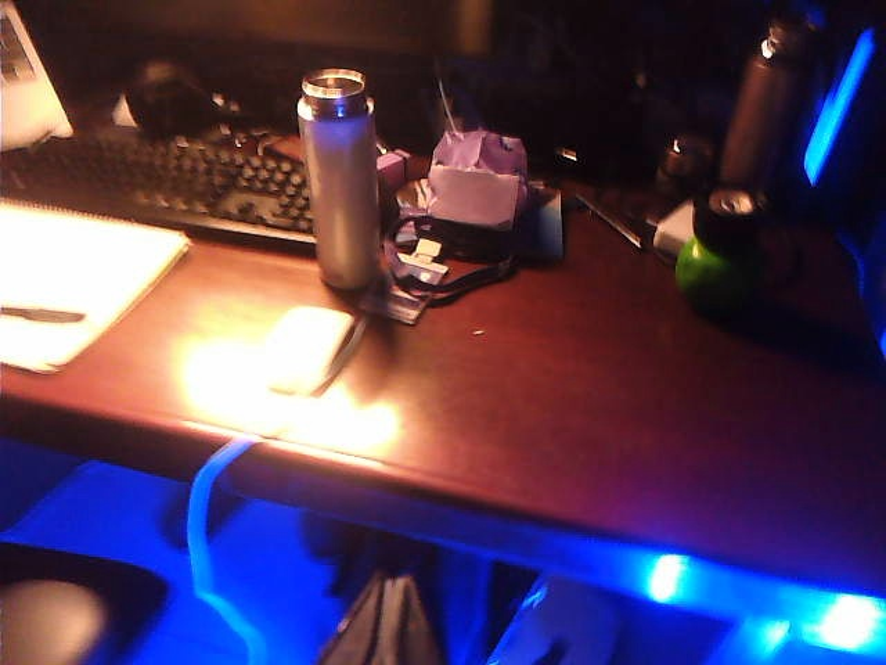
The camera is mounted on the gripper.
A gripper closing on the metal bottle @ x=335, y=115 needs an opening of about 0.061 metres.
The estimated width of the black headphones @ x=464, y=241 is 0.141 metres.
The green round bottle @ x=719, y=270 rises 0.109 metres from the work surface.
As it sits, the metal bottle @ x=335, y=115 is 0.196 metres tall.
